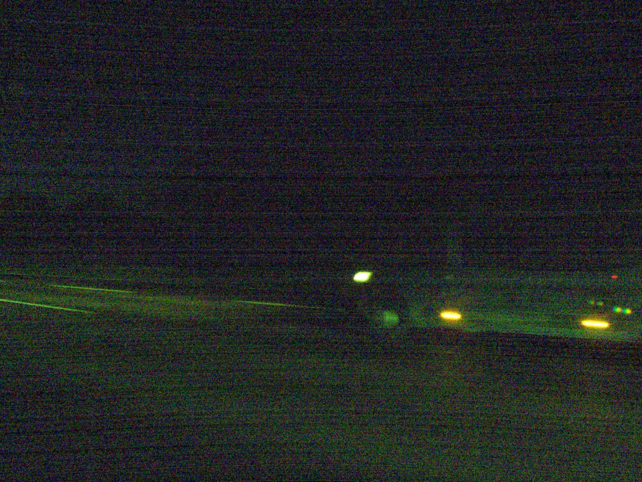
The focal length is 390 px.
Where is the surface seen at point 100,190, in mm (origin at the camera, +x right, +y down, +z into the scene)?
(-22386, -4941, 39784)

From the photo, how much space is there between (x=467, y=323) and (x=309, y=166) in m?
15.5

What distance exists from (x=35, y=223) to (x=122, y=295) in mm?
30954

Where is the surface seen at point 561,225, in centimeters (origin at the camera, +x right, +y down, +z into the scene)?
(345, -20, 571)

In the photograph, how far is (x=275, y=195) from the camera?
1994 centimetres

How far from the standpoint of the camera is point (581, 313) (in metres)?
5.51

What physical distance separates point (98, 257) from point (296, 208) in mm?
20718

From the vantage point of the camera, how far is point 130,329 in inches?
301

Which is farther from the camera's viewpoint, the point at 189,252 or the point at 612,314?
the point at 189,252

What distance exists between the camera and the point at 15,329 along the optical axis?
769 centimetres

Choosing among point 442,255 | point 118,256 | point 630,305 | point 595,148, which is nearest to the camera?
point 630,305

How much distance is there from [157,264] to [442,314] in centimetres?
2483

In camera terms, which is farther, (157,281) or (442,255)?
(157,281)

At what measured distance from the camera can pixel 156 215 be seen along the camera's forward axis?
23.5m

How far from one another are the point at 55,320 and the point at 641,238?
11.0 meters

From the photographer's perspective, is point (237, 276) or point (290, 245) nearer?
point (237, 276)

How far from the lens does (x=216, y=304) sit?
11671mm

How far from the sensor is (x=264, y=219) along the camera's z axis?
21.8m

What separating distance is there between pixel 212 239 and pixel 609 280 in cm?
1995

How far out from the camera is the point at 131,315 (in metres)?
9.64

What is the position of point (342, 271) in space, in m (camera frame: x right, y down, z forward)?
(0.99, 1.40, 18.79)

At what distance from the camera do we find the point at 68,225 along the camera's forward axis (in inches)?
1439

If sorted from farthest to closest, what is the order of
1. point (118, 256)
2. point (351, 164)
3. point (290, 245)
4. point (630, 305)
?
point (118, 256) > point (290, 245) > point (351, 164) > point (630, 305)
